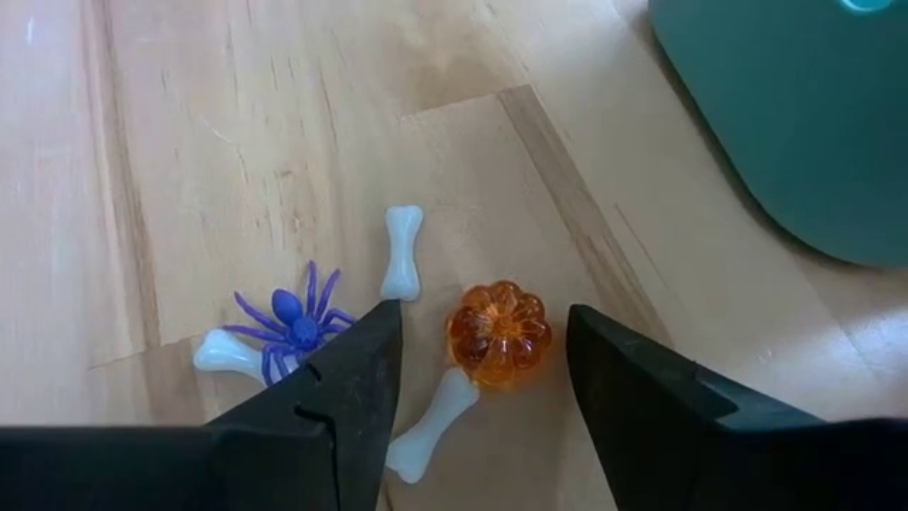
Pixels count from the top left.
What is the position of the orange pumpkin expressed in the camera frame? Axes: x right, y down, z forward. Answer in millimetres. (11, 18, 104)
In the camera's frame, with x right, y down, z forward, what is the (x, y, z) position of the spider in millimetres? (-35, 20, 105)
Suppose the camera sits at the origin with axes x right, y down, z forward. Where, in millimetres, is the bone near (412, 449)? (-8, 42, 99)
